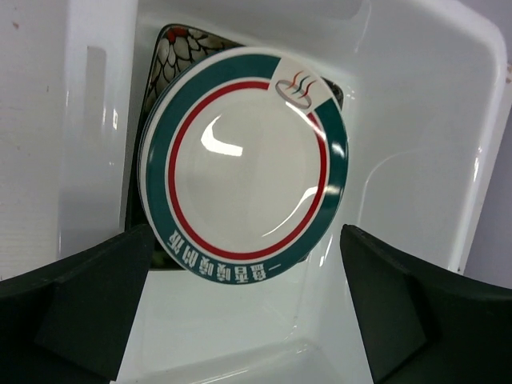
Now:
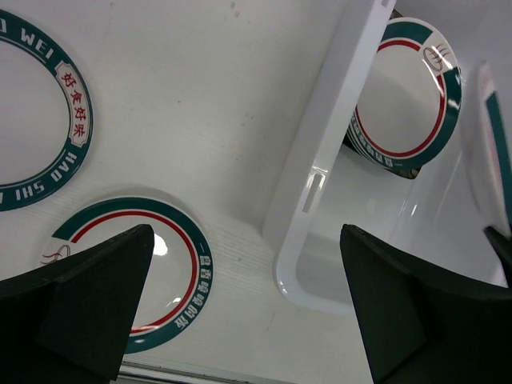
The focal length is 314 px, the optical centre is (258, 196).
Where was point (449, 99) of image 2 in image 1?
[332, 143]
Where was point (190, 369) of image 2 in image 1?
out of view
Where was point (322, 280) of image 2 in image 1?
out of view
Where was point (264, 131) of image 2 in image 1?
hidden
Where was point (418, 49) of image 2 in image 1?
[266, 87]
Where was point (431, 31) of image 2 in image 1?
[279, 58]
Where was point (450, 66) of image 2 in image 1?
[323, 99]
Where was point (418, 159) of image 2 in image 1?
[304, 240]
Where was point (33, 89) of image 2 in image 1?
out of view
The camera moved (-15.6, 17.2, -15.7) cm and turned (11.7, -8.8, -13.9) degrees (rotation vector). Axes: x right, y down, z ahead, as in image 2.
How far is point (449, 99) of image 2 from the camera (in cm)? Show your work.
Match in image 1: (332, 143)
Lens distortion: small
With the camera's turn undone = (332, 143) rotated by (-11.7, 8.8, 13.9) degrees = (387, 232)
Shift in y = 232 − 99 = 133 px
Pixels from centre = 232 − 196 = 36 px
Depth = (focal length × move down − pixels from centre × move ahead) / shift = (314 × 17.2 − 36 × (-15.7)) / 133 = (5400.8 − (-565.2)) / 133 = 5966 / 133 = 44.9 cm
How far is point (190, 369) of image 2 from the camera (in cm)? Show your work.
Match in image 1: out of view, so can't triangulate
Depth ≈ 43.1 cm
